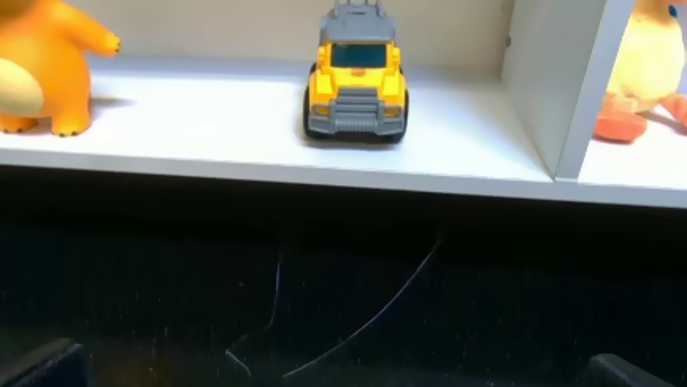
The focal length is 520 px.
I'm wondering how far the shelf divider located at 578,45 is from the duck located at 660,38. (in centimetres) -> Roughly 10.4 centimetres.
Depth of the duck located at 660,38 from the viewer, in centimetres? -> Roughly 34.1 centimetres.
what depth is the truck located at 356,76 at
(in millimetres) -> Roughly 296 millimetres.
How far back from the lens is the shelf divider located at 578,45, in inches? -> Roughly 10.9 inches.
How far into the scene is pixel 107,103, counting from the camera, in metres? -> Roughly 0.374 metres.
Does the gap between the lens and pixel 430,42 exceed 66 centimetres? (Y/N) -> N.
